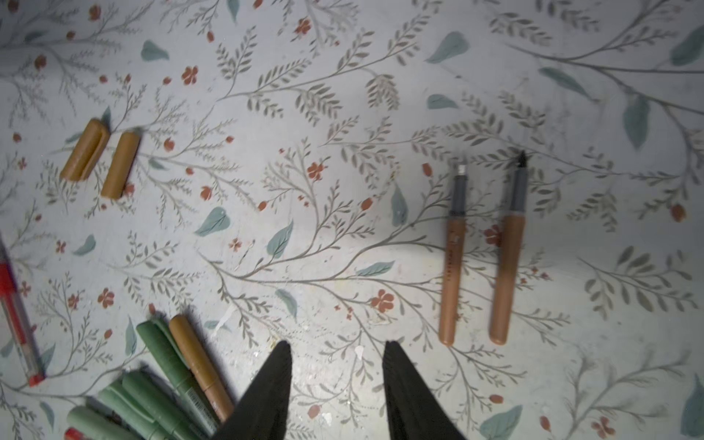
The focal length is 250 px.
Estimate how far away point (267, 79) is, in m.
0.208
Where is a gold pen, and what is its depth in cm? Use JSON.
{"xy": [194, 353], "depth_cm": 19.3}
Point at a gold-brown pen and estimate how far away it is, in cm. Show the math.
Location: (514, 220)
Edge pixels: (496, 343), (524, 152)
Apparent size = sqrt((524 - 496)**2 + (343 - 152)**2) = 193 px
Actual size ~ 12.1 cm
Distance = focal length * actual size / apparent size = 250 * 12.1 / 193 = 15.7 cm
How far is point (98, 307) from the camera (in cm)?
22.2
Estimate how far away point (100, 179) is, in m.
0.230
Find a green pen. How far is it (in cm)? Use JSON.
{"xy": [152, 330], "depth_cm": 20.0}
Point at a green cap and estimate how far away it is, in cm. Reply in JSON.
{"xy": [143, 390], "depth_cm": 19.8}
